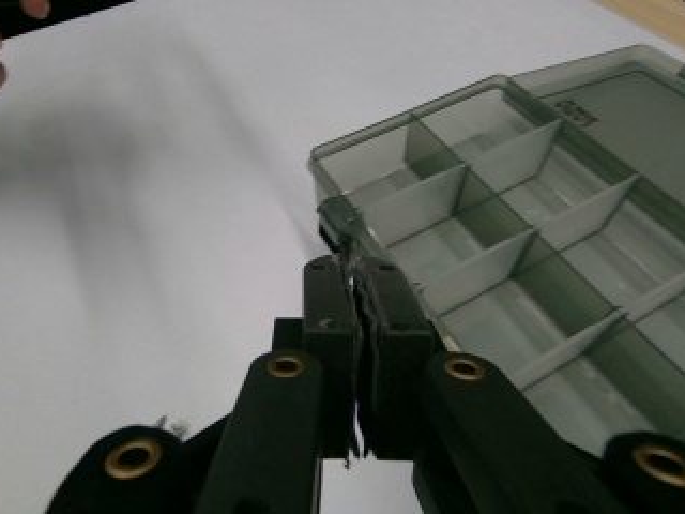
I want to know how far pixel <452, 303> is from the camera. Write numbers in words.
twenty-three centimetres

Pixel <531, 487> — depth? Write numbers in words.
five centimetres

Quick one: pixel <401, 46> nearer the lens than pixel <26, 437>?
no

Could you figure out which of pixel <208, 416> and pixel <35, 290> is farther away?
pixel <35, 290>

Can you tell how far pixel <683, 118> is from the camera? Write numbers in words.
thirty-one centimetres

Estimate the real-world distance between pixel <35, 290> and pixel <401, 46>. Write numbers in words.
thirty-one centimetres

